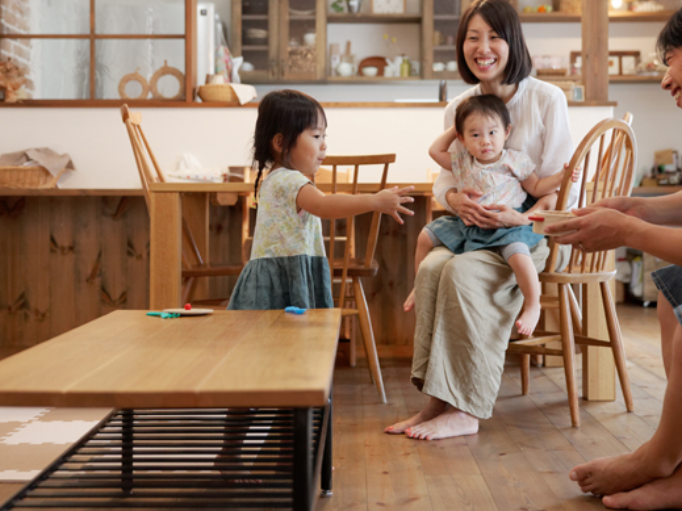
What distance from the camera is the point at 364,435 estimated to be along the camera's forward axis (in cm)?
217

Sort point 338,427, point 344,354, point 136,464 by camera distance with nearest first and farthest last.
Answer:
point 136,464 < point 338,427 < point 344,354

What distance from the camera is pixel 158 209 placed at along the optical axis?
264 cm

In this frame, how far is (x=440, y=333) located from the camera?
213 centimetres

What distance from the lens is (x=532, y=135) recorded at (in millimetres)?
2382

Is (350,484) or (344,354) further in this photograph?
(344,354)

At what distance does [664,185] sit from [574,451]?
4287 millimetres

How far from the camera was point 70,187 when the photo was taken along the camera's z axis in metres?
3.75

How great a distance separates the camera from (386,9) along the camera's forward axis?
603 cm

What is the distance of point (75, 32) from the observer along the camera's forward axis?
13.0ft

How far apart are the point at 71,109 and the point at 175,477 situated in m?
2.90

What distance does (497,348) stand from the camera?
2165mm

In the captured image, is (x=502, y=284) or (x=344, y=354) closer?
(x=502, y=284)

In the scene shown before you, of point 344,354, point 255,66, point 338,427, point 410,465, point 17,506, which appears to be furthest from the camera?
point 255,66

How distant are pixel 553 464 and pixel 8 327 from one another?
2.73 meters

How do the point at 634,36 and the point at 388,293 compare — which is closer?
the point at 388,293

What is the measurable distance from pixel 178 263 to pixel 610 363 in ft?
4.86

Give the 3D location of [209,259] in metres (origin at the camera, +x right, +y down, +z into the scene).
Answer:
(-0.61, 0.02, 3.57)

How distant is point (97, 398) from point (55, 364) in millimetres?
198

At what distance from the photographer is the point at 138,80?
13.0ft

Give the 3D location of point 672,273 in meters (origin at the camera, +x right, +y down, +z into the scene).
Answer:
(0.67, 0.04, 1.59)

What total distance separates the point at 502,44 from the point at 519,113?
220mm

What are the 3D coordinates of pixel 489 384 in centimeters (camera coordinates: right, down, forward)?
(41, 35, 215)
